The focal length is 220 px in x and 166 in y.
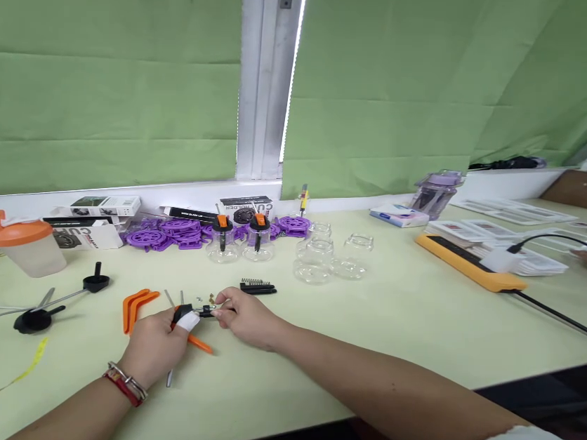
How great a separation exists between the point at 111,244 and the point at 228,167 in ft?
1.386

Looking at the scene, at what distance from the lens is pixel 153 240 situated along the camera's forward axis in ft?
1.598

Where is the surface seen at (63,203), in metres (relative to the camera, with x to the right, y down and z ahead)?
(-0.540, -0.054, 0.411)

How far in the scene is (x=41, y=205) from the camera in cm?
40.6

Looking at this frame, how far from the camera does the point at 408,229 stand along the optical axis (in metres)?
0.769

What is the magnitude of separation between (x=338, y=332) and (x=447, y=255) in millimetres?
386

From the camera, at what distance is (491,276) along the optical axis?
21.81 inches

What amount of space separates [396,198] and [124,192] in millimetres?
896

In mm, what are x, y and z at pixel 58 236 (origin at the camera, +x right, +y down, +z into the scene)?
(-527, 48, 389)

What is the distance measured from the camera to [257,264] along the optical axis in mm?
502

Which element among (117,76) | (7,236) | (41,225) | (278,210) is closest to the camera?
(7,236)

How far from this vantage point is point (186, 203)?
0.607 m

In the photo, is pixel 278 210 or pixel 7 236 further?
pixel 278 210

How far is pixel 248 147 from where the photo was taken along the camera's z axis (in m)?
0.679

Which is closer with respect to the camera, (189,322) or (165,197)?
(189,322)

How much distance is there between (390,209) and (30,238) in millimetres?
962

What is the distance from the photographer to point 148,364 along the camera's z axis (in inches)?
8.04

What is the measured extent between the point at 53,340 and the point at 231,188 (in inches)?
22.31

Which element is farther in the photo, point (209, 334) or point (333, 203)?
point (333, 203)

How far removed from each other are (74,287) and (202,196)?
0.420 m

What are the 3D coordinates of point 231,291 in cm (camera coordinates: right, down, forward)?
(-9.5, 14.6, 33.2)

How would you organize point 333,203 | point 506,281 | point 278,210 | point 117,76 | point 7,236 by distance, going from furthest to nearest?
point 333,203, point 278,210, point 506,281, point 117,76, point 7,236

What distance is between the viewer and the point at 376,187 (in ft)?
2.833
